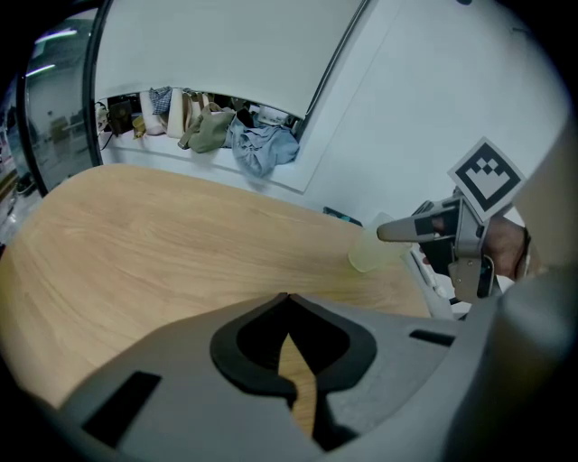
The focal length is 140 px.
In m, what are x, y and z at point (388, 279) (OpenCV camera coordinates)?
(0.217, 0.111, 0.253)

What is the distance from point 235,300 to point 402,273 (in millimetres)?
384

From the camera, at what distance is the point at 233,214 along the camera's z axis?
217 millimetres

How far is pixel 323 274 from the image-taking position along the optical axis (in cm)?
20.3

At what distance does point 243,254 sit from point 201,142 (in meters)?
0.57

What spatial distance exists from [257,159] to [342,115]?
41.0 centimetres

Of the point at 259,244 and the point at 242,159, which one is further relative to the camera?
the point at 242,159

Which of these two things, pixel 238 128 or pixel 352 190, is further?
pixel 352 190

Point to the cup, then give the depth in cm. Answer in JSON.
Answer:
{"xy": [368, 254], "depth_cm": 20.9}

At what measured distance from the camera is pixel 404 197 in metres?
0.73

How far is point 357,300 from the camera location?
0.19 metres

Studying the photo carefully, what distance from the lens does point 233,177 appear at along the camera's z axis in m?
0.66

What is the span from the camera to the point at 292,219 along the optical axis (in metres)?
0.26

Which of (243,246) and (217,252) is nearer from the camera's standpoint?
(217,252)

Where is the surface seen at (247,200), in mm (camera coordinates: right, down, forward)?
(-80, -54, 253)

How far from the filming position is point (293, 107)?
1.881ft

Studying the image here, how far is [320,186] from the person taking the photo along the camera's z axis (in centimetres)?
70.8

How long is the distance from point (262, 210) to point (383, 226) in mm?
203
